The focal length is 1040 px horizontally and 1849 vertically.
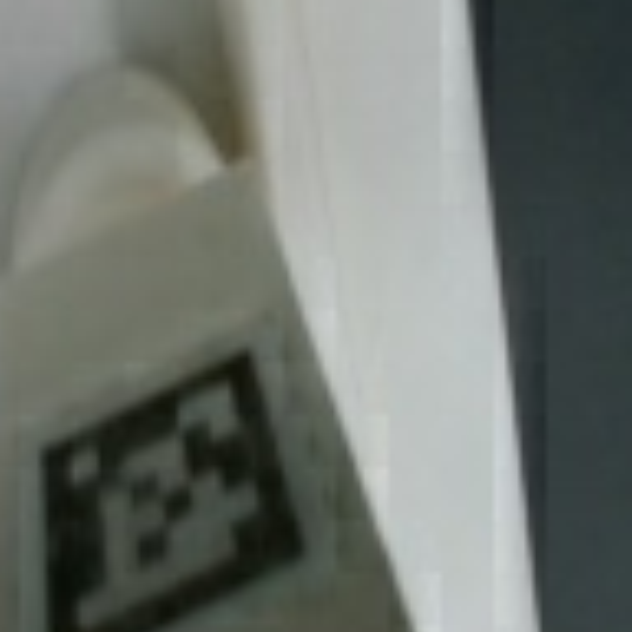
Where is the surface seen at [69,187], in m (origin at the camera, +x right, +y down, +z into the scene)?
(-0.029, -0.009, 0.122)

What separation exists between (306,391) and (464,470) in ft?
0.18

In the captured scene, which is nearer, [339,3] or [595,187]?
[339,3]

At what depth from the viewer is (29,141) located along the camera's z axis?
14.4 centimetres

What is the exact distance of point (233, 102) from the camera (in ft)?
0.49

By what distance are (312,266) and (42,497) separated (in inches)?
1.89

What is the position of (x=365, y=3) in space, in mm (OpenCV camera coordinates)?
(6, -21, 127)

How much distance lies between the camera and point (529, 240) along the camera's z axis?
168mm

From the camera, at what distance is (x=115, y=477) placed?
0.292 feet

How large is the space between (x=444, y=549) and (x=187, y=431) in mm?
61

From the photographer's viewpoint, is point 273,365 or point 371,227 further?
point 371,227

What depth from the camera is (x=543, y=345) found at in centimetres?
17.2

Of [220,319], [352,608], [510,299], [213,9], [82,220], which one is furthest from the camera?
[510,299]

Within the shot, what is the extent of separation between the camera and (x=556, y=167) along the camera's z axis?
0.549 feet

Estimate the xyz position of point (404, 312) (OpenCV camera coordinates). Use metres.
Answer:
(0.011, 0.000, 0.135)

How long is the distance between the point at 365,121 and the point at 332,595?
60 millimetres

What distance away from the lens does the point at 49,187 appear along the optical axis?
0.409 feet

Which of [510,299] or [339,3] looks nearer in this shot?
[339,3]

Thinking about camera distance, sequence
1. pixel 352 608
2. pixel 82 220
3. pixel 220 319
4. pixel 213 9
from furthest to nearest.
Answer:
pixel 213 9
pixel 82 220
pixel 220 319
pixel 352 608

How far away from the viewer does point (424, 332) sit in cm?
13.7

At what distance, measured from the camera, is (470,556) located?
144 millimetres
